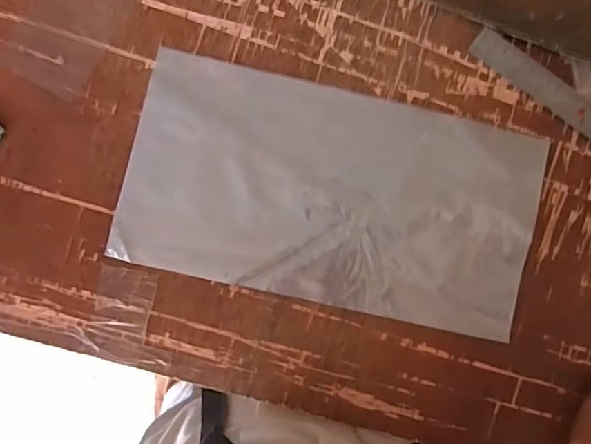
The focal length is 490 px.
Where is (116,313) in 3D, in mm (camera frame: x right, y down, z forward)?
(-152, 80, 455)

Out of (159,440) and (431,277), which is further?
(159,440)

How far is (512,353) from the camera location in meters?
0.438

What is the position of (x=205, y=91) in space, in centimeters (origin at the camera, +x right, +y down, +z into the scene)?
(-7.6, -11.6, 44.4)

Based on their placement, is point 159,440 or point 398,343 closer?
point 398,343

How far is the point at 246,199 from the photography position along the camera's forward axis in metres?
0.447

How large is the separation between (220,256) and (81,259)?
0.119 m

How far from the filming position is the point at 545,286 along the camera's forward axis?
17.28 inches

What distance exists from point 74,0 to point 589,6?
18.82 inches

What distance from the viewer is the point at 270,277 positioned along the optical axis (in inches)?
17.66

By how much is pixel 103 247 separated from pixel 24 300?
0.078 meters

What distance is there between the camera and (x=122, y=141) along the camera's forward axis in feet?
1.493

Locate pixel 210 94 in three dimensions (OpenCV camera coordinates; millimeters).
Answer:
(-72, -113, 443)

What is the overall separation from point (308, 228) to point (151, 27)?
0.746 ft

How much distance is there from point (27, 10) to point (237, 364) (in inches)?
14.39

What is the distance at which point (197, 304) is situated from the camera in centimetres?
45.4

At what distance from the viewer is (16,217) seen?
1.506 feet

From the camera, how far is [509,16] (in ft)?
1.430

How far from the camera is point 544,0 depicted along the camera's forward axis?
1.424ft

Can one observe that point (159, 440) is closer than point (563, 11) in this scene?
No

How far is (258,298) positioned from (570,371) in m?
0.305
